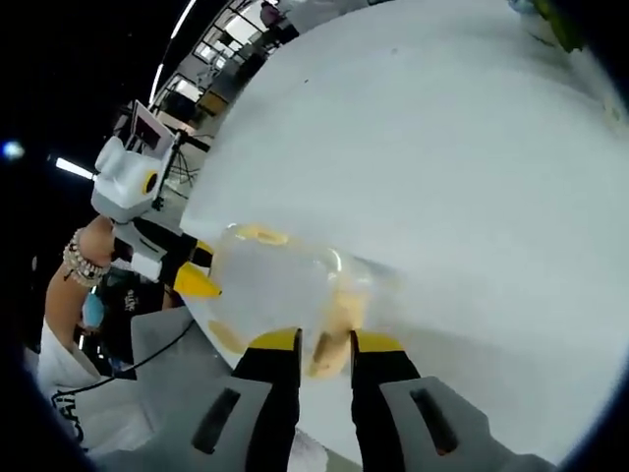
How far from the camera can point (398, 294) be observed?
167 mm

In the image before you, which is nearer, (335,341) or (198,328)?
(335,341)

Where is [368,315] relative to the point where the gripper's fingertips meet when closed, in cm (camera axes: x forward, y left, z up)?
(5.0, -3.0, -1.3)

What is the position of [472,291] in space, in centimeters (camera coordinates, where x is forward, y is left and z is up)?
(13.1, -11.8, -4.1)

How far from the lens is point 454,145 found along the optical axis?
6.47 inches

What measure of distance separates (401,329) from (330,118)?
0.297 meters

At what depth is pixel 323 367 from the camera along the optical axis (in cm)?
11.9

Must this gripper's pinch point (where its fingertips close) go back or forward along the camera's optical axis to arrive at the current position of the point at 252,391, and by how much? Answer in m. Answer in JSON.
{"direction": "back", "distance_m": 0.075}

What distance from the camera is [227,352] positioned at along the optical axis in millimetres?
289

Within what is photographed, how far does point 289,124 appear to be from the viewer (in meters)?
0.348

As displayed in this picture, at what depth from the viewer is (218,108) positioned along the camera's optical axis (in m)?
3.825

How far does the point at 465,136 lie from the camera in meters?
0.158

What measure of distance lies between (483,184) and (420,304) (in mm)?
122

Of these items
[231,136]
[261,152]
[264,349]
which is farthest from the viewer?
[231,136]

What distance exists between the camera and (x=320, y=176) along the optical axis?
259 millimetres

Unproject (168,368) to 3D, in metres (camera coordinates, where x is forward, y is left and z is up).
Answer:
(0.265, 0.304, -0.253)

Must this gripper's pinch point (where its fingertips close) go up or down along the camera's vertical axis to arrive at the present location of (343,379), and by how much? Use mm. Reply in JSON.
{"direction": "down", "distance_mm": 82}

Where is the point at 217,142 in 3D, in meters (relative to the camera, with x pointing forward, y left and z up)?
(0.636, 0.387, 0.360)

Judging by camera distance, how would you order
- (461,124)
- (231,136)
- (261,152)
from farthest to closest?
1. (231,136)
2. (261,152)
3. (461,124)

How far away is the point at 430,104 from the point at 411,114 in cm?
3.1

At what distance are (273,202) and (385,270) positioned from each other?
0.651 ft

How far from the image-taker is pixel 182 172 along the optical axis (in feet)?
3.026

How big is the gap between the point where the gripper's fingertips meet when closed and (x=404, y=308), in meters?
0.067

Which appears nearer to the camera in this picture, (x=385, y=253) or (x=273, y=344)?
(x=273, y=344)

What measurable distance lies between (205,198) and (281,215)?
362mm

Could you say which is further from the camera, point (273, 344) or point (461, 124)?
point (461, 124)

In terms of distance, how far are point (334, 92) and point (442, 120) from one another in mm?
209
